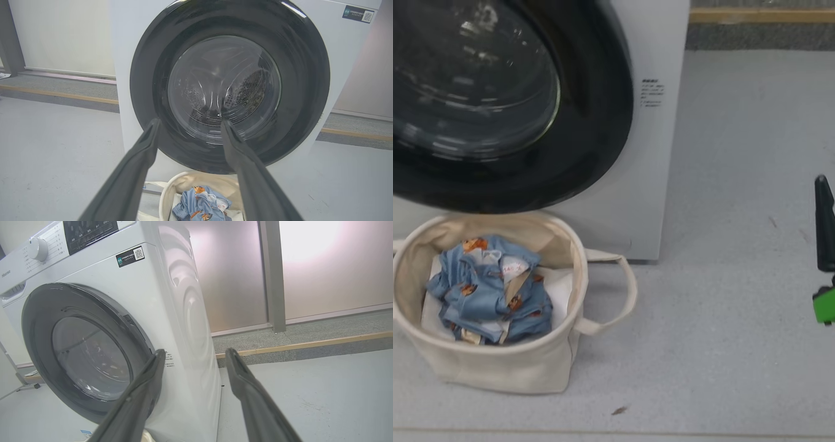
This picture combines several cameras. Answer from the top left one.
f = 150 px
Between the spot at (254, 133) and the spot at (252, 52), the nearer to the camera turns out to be the spot at (252, 52).
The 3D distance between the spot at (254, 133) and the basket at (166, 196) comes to 0.32 m.
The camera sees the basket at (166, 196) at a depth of 0.44 m.
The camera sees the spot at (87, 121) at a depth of 1.07 m.
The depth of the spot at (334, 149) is 1.04 m.
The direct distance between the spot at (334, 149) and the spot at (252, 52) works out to 1.16 m.
